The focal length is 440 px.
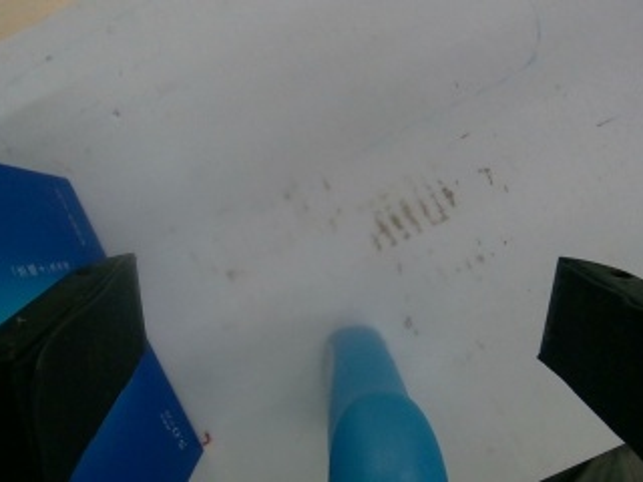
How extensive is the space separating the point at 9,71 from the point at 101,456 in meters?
0.299

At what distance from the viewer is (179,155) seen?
33.5cm

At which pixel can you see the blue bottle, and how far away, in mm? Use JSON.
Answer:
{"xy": [378, 416], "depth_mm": 194}

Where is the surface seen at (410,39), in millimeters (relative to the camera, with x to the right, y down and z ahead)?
(68, -154, 336)

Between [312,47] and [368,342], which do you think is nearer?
[368,342]

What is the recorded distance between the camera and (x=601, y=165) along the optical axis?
34.5 centimetres

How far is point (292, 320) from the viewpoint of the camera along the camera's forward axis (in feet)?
1.130

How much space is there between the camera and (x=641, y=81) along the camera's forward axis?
342mm

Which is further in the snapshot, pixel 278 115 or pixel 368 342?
pixel 278 115

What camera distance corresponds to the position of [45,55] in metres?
0.329

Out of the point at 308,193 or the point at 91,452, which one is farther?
the point at 308,193

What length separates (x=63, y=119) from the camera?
332 millimetres

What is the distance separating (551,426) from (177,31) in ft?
1.403

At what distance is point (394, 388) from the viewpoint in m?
0.220

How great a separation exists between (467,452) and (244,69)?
350mm

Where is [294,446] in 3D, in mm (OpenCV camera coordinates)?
(-22, 166, 350)

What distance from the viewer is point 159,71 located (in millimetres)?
332

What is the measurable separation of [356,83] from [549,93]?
0.147 m
